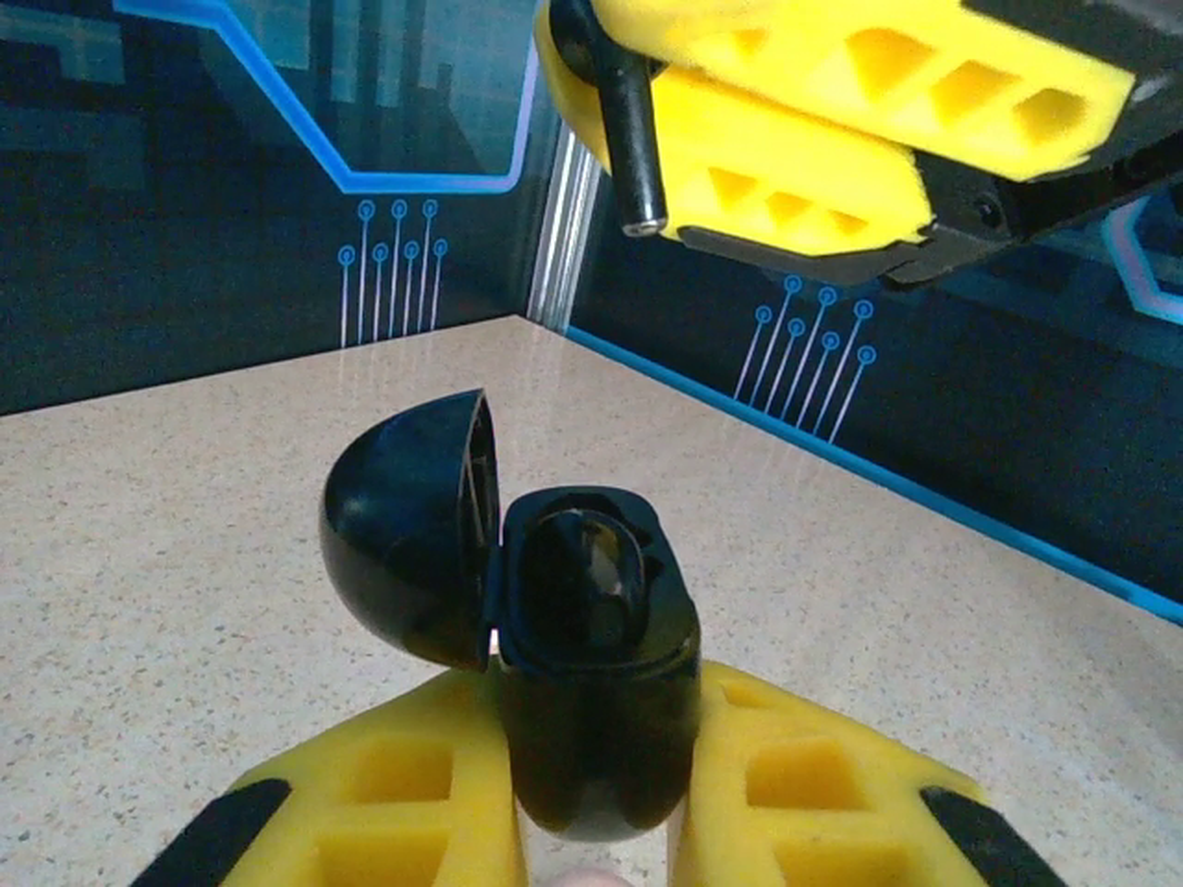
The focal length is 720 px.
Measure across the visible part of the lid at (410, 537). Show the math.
Actual size ≈ 2.6 cm
Edges: (410, 409), (410, 653)
Apparent size = 653 - 409 = 244 px
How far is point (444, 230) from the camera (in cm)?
70.8
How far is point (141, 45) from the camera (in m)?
0.44
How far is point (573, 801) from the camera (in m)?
0.07
